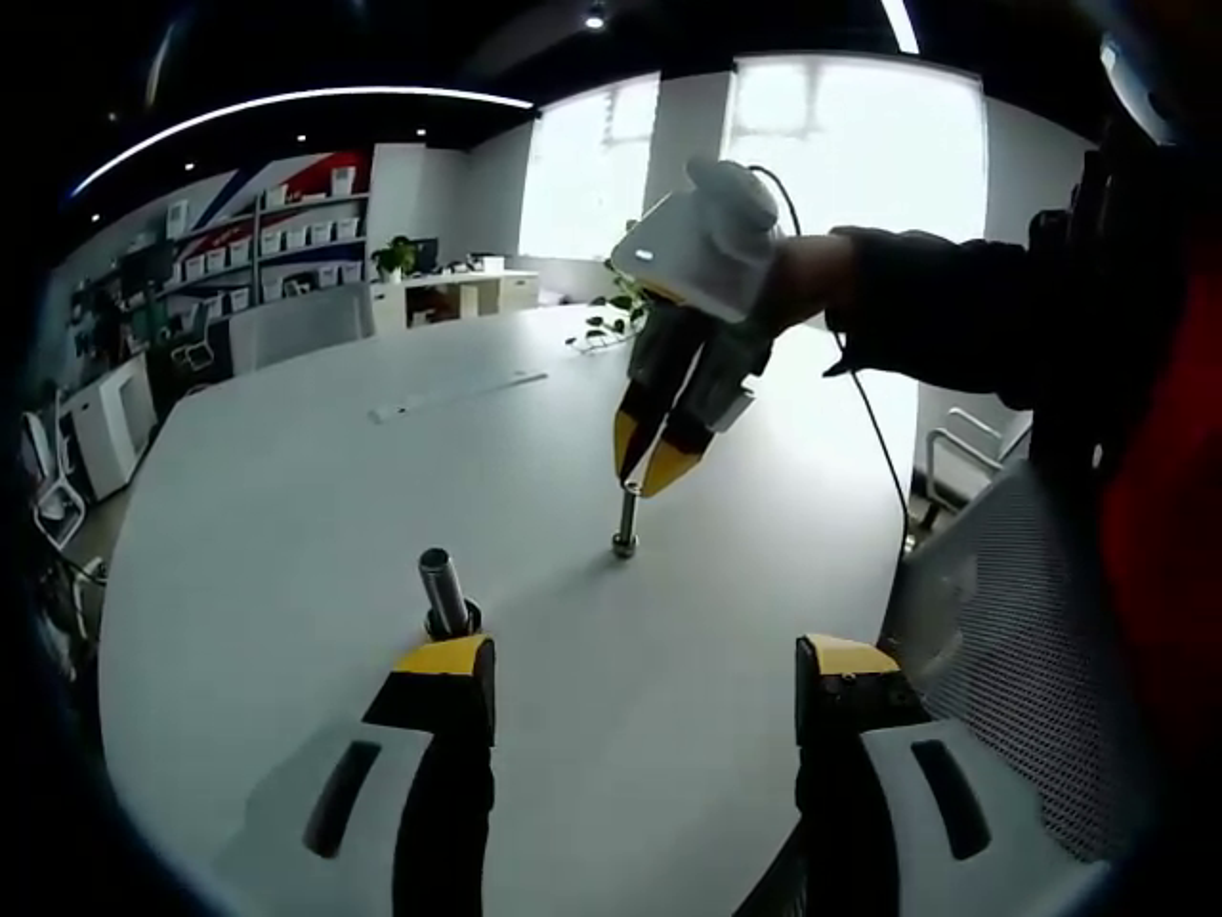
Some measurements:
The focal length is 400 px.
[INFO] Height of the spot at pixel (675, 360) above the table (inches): 5.8
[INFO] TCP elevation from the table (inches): 4.0
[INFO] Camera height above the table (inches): 8.3
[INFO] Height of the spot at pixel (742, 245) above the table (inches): 8.7
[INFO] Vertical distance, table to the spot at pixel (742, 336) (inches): 6.9
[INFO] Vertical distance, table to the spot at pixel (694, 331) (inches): 6.6
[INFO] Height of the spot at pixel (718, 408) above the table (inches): 5.2
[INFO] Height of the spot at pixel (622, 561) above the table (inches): 0.0
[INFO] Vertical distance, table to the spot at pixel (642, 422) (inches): 4.2
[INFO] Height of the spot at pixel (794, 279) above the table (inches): 8.4
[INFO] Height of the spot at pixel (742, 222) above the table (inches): 9.2
